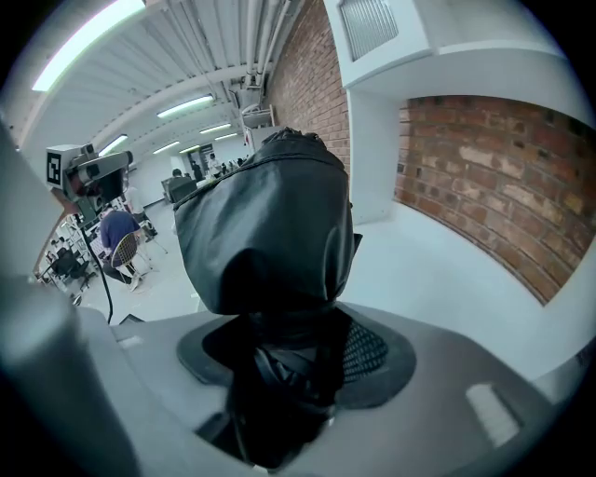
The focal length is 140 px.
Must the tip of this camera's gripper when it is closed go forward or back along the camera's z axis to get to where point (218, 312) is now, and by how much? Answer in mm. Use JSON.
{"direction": "back", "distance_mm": 31}

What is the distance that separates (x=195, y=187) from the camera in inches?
86.70

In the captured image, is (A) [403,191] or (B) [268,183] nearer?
(B) [268,183]

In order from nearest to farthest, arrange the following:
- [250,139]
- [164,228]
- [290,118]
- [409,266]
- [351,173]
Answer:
[409,266], [351,173], [290,118], [250,139], [164,228]

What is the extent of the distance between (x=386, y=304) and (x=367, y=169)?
449 millimetres

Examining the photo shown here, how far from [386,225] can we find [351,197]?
0.21 meters

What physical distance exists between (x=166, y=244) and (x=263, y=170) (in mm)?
3416

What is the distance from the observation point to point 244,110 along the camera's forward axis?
6.763 feet

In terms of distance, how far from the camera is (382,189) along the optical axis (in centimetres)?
52.5

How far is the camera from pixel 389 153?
1.478 feet

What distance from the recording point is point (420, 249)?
41.3 centimetres

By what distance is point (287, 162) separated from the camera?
0.267 feet

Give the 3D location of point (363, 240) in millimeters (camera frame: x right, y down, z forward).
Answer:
(255, 25, 495)

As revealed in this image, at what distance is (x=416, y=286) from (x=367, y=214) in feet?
1.15

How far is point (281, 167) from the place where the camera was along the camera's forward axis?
79 mm

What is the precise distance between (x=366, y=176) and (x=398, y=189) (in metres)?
0.26

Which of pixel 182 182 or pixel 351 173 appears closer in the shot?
pixel 351 173

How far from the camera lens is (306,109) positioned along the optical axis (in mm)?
1150

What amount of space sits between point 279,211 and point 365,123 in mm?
528

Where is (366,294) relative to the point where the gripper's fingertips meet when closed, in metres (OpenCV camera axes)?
(0.190, 0.104, 0.218)

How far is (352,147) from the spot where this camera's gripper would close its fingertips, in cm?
49.9

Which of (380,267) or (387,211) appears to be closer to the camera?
(380,267)

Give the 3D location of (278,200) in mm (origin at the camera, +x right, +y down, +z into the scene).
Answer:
(-9, -18, 75)

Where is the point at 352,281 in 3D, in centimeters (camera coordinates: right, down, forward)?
(15.9, 13.3, 36.4)

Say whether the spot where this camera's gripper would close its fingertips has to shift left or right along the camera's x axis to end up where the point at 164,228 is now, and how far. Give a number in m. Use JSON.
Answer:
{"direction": "left", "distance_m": 3.512}

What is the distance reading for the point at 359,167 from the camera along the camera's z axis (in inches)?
17.80

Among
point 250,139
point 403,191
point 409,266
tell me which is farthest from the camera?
point 250,139
